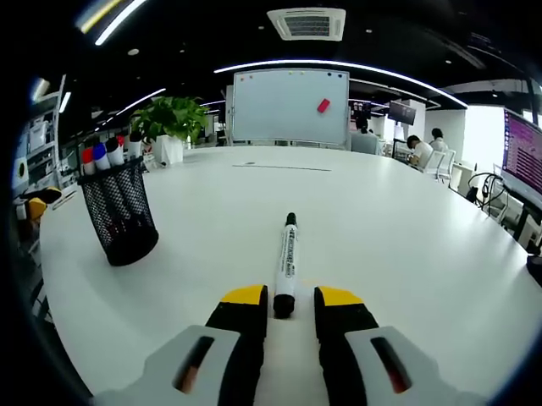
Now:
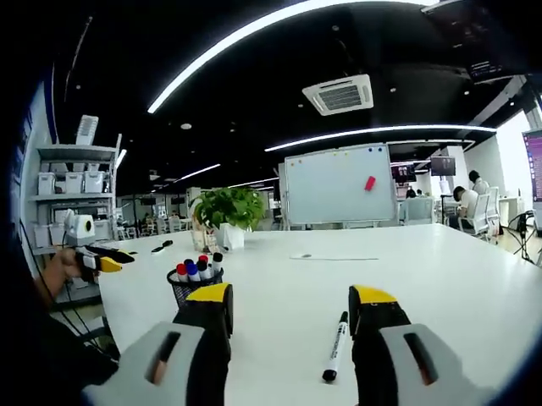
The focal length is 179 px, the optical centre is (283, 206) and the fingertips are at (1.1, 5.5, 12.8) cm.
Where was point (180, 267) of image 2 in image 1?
[89, 155]
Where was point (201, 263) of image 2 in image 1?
[112, 143]
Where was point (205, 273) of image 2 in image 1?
[115, 155]
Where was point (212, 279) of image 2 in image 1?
[125, 166]
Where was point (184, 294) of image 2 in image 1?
[94, 197]
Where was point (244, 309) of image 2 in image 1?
[177, 220]
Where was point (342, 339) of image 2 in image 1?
[299, 247]
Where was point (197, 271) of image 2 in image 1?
[105, 153]
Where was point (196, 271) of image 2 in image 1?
[103, 154]
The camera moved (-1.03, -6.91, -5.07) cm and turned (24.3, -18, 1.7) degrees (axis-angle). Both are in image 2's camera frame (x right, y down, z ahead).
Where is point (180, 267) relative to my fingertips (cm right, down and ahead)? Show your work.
In image 1: (89, 155)
Lens distortion: too large to triangulate
Estimated depth ≈ 18.4 cm
Right of the camera ≈ -12.7 cm
Down from the camera ≈ 7.6 cm
Offset = (right, down, depth) - fingertips = (-12.7, 7.6, 18.4) - (1.1, 5.5, 12.8) = (-13.8, 2.1, 5.6) cm
If I closed now, would that point be between the fingertips? no
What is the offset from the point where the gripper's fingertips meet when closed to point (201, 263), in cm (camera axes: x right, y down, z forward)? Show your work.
In image 1: (112, 143)
Lens distortion: too large to triangulate
Estimated depth ≈ 20.1 cm
Right of the camera ≈ -10.4 cm
Down from the camera ≈ 7.2 cm
Offset = (right, down, depth) - fingertips = (-10.4, 7.2, 20.1) - (1.1, 5.5, 12.8) = (-11.5, 1.7, 7.3) cm
If I closed now, would that point be between the fingertips? no
